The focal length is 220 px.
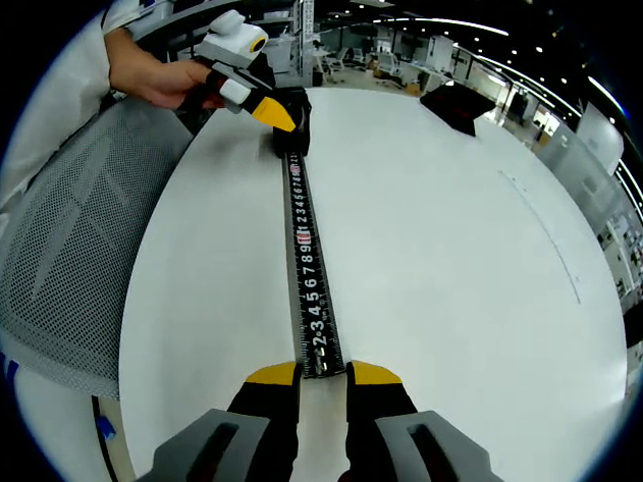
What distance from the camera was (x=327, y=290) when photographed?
5.85 inches

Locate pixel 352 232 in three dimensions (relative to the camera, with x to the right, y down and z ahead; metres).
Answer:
(0.027, -0.007, 0.188)

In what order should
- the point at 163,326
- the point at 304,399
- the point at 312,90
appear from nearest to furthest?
the point at 304,399, the point at 163,326, the point at 312,90

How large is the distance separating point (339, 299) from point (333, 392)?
2.63 inches

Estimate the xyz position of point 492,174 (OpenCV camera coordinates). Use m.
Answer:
(0.297, -0.122, 0.277)

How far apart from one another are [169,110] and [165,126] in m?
0.049

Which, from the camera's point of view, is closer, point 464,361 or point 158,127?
point 464,361

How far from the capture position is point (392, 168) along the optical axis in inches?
9.94

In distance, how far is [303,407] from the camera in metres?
0.105

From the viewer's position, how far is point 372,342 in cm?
13.3

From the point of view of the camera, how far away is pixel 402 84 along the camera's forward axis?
3.287m

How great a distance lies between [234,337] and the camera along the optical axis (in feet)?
0.434

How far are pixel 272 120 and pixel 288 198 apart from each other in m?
0.083

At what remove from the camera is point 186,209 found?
0.208 meters

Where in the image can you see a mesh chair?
(71, 252)

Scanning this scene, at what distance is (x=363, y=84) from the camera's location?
310.4 centimetres

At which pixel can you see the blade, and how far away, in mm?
(306,261), 160 mm

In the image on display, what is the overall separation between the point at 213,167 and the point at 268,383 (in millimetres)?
272

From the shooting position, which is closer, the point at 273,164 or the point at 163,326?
the point at 163,326

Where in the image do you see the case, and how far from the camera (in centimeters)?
(295, 142), 24.5 centimeters
